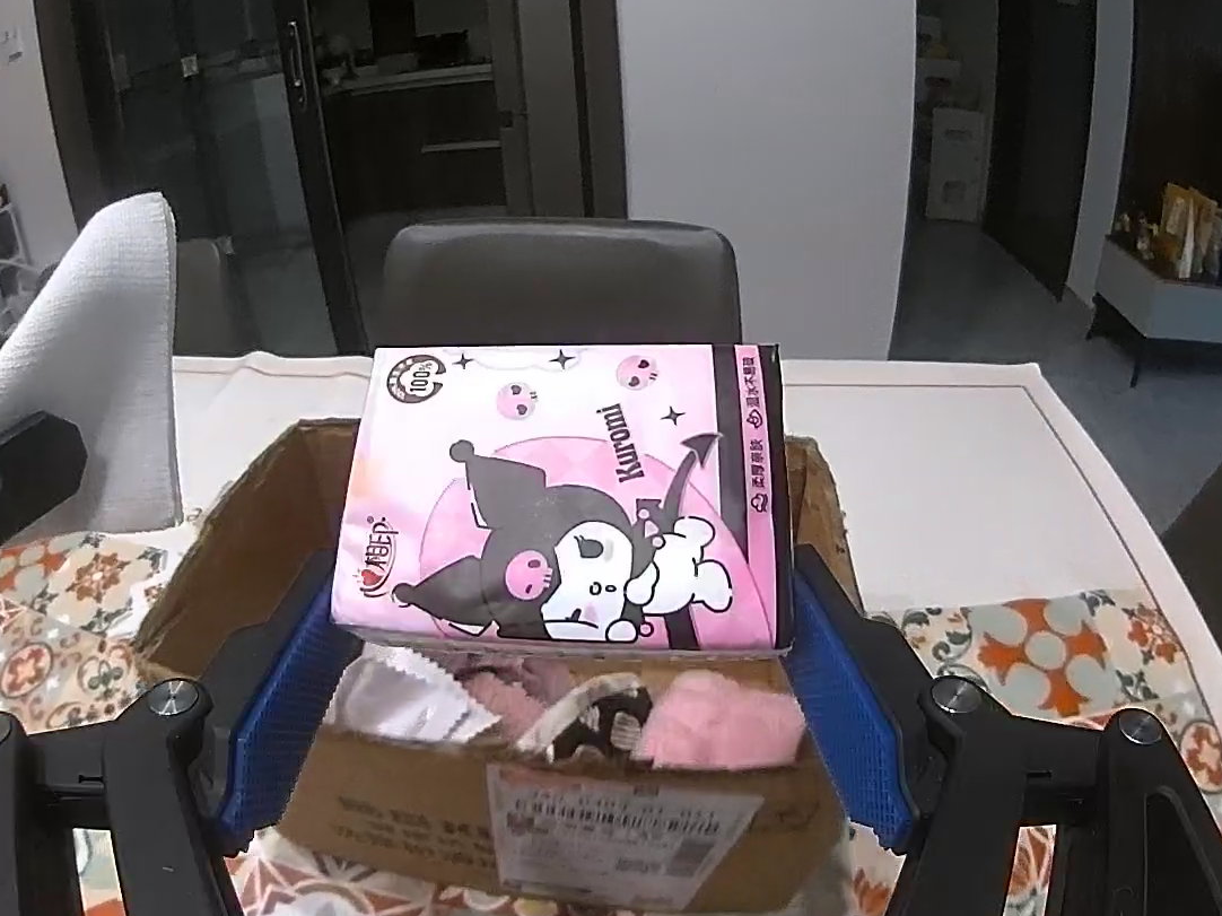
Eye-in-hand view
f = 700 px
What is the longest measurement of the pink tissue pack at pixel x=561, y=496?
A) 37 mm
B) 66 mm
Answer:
B)
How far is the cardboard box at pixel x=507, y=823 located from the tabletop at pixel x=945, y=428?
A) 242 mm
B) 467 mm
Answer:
B)
